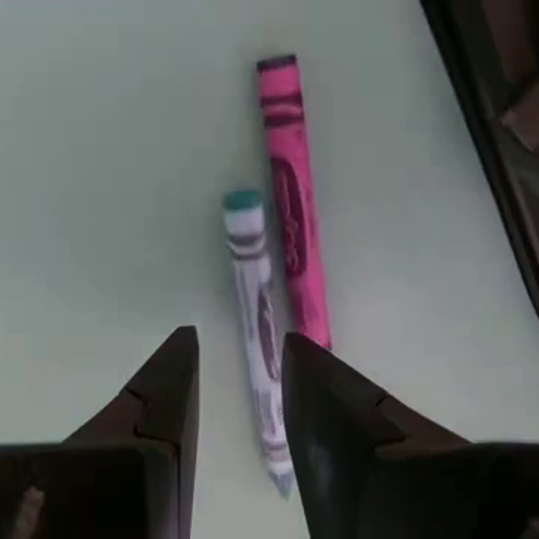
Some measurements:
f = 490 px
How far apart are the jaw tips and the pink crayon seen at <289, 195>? 0.040 m
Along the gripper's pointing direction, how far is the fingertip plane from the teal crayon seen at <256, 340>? 0.021 m
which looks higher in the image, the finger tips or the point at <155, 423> the finger tips
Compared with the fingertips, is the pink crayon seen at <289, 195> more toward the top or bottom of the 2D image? top
